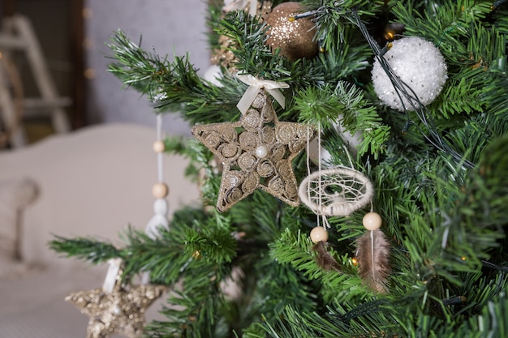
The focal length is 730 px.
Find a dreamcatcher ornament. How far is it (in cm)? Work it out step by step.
Pixel: (346, 203)
Edges: (318, 128), (381, 292)
Apparent size = sqrt((381 - 318)^2 + (292 - 128)^2) = 176 px
True size: about 16.3 cm
Distance from the camera = focal length * true size / apparent size = 730 * 16.3 / 176 = 67.6 cm
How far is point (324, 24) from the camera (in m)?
0.688
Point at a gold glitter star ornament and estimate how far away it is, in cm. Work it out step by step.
Pixel: (256, 152)
Edges: (217, 207), (280, 121)
Apparent size = sqrt((280 - 217)^2 + (207 - 121)^2) = 107 px
True size: about 10.3 cm
Distance from the camera = focal length * true size / apparent size = 730 * 10.3 / 107 = 70.3 cm
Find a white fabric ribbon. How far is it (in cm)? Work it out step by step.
Pixel: (256, 89)
Edges: (243, 93), (288, 87)
Apparent size = sqrt((288 - 243)^2 + (93 - 87)^2) = 45 px
True size: about 4.3 cm
Distance from the camera = focal length * true size / apparent size = 730 * 4.3 / 45 = 69.8 cm
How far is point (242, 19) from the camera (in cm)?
66.2
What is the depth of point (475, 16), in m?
0.666
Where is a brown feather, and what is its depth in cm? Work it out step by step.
Pixel: (374, 262)
Edges: (370, 231), (378, 292)
Apparent size = sqrt((378 - 370)^2 + (292 - 231)^2) = 62 px
True size: about 5.6 cm
Distance from the camera = focal length * true size / apparent size = 730 * 5.6 / 62 = 65.9 cm
